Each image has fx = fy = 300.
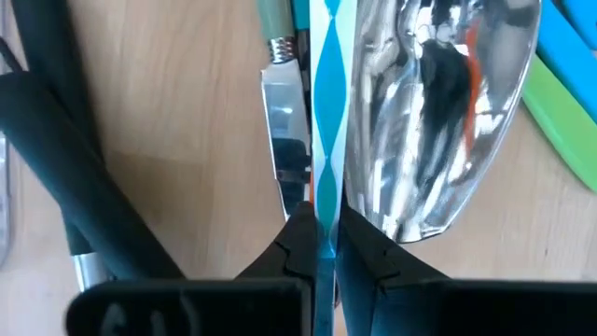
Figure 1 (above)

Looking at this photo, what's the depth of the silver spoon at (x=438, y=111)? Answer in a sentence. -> The silver spoon at (x=438, y=111) sits 5.3 inches from the camera.
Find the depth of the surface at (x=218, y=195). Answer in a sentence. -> The z-distance from the camera to the surface at (x=218, y=195) is 5.5 inches.
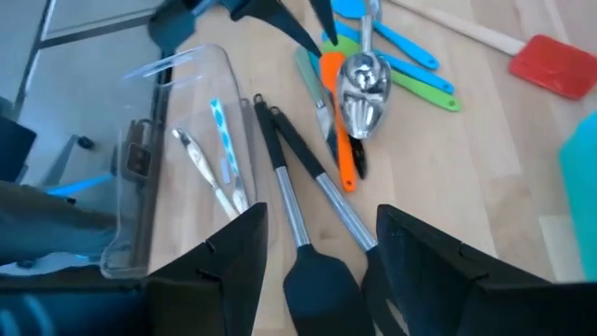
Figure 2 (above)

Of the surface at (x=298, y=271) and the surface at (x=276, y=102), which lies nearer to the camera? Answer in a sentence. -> Comparing how far the surface at (x=298, y=271) and the surface at (x=276, y=102) are from the camera, the nearer is the surface at (x=298, y=271).
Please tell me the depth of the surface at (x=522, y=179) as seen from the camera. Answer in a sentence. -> The distance between the lens and the surface at (x=522, y=179) is 13.1 inches.
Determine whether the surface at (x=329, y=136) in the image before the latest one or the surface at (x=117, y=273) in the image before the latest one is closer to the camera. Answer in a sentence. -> Comparing how far the surface at (x=329, y=136) in the image before the latest one and the surface at (x=117, y=273) in the image before the latest one are from the camera, the nearer is the surface at (x=329, y=136) in the image before the latest one.
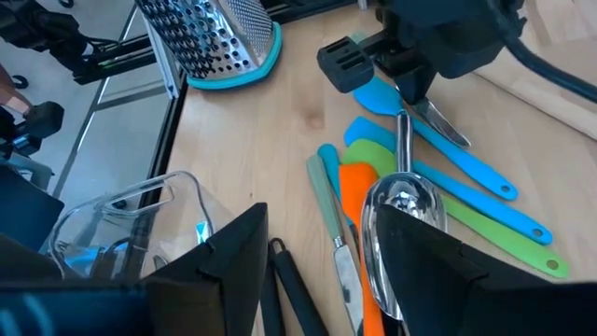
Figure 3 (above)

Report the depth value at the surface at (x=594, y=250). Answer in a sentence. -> Looking through the camera, the surface at (x=594, y=250) is about 9.0 inches away.
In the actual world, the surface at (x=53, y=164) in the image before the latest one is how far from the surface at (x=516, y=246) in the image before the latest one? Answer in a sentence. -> The vector from the surface at (x=53, y=164) in the image before the latest one to the surface at (x=516, y=246) in the image before the latest one has a length of 75.6 inches.
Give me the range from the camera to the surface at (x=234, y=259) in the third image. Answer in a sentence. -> Relative to the camera, the surface at (x=234, y=259) in the third image sits at a depth of 2.6 inches.
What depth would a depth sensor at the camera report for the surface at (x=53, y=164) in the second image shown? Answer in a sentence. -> The surface at (x=53, y=164) in the second image shown appears at a camera distance of 60.5 inches.
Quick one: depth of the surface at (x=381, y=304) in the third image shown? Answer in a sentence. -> From where the picture was taken, the surface at (x=381, y=304) in the third image shown is about 9.2 inches away.
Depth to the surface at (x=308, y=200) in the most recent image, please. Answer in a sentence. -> The camera is separated from the surface at (x=308, y=200) in the most recent image by 13.0 inches.
